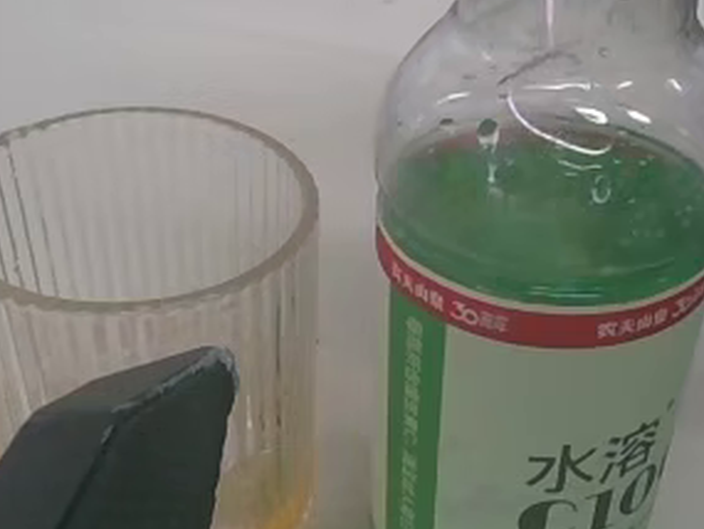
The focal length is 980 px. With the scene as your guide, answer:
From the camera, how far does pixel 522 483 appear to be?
6.67 inches

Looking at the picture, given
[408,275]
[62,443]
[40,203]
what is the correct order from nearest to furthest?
[62,443] < [408,275] < [40,203]

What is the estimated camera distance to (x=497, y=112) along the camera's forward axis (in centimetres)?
14.6

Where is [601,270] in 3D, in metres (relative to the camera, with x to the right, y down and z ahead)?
(0.039, 0.001, 0.149)

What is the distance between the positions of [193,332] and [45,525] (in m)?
0.11

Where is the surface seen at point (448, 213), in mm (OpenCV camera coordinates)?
(15, -8, 151)

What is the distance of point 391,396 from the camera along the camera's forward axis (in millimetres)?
179

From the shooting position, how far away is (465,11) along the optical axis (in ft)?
0.50

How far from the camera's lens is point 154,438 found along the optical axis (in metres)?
0.08

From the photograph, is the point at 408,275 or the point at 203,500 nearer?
the point at 203,500

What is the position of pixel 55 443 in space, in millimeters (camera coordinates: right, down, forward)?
(-21, 13, 74)

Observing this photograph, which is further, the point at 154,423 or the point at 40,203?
the point at 40,203

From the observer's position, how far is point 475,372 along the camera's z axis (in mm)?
160

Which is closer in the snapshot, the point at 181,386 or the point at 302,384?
the point at 181,386

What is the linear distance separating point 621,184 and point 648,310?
0.85 inches

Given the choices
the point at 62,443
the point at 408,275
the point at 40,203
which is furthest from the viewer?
the point at 40,203

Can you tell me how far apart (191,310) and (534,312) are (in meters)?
0.06

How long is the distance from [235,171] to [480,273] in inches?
3.03

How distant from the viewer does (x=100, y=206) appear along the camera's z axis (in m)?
0.21

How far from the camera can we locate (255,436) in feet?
0.65

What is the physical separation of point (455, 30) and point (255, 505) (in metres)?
0.11

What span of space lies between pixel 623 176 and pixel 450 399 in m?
0.05

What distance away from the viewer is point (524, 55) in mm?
144
